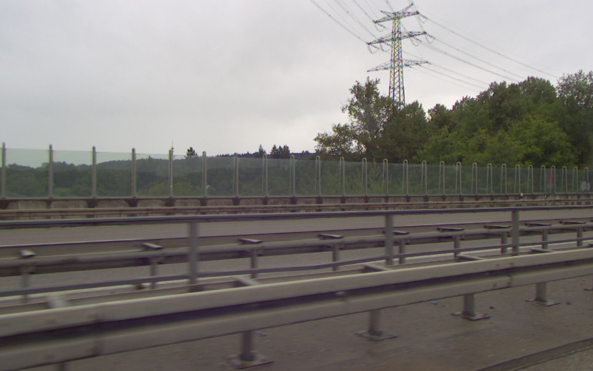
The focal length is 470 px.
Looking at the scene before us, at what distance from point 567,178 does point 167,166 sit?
44714mm

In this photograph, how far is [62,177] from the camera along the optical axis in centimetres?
2227

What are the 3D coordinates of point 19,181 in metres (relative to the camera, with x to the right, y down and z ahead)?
(-12.92, -0.17, 21.21)

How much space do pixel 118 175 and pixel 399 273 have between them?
874 inches

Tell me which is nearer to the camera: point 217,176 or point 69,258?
point 69,258

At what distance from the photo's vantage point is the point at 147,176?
970 inches

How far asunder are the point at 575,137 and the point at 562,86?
19.7 ft

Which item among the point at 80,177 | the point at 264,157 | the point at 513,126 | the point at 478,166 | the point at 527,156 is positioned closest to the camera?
the point at 80,177

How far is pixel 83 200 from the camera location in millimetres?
22620

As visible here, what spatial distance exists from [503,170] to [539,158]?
14.1 m

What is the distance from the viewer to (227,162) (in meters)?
27.3

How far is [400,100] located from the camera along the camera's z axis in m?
61.5

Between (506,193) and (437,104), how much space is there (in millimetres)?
35880

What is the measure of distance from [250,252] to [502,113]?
63.7 metres

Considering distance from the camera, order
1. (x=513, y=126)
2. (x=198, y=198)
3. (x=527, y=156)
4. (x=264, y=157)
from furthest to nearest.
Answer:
(x=513, y=126)
(x=527, y=156)
(x=264, y=157)
(x=198, y=198)

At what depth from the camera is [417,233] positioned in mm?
7830

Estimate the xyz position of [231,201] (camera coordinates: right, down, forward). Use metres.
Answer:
(-3.79, 0.88, 27.41)

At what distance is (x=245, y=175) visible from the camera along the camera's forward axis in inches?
1103

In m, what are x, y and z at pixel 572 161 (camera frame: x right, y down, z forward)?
(29.44, -2.44, 53.27)

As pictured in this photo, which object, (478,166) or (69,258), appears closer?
(69,258)

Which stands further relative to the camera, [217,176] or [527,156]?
[527,156]

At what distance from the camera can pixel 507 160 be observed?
155 ft

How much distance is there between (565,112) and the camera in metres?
54.1
